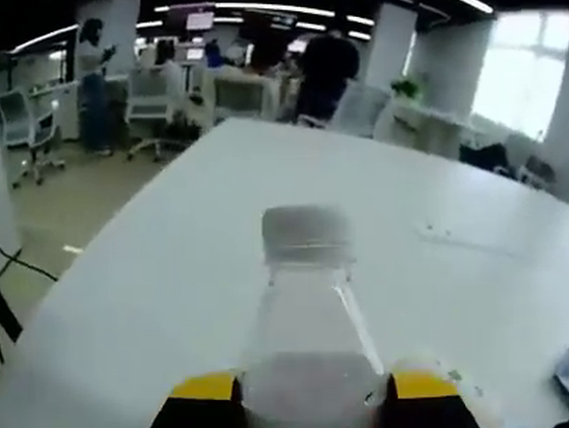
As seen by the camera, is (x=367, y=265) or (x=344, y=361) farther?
(x=367, y=265)

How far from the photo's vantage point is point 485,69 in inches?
130.51

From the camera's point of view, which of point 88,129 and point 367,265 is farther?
point 88,129

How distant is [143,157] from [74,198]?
0.96 m

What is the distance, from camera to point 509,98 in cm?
283.9

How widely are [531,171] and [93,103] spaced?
441.1cm

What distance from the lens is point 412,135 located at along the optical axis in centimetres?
374.3

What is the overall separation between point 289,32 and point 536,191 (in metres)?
2.81

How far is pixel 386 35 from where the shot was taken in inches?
181.01

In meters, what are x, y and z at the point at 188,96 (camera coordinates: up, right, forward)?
(1.173, -0.950, 2.678)

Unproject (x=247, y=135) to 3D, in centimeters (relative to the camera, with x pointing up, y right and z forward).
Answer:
(21.4, -10.2, 78.9)

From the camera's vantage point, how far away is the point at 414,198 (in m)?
0.56

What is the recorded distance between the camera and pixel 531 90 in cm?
239.0

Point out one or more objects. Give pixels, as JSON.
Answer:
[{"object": "clear plastic water bottle", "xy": [304, 376]}]

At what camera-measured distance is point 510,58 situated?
271.1 cm

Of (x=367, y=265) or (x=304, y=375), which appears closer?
(x=304, y=375)

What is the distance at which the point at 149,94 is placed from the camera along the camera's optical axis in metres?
2.38

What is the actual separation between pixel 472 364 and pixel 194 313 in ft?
0.90
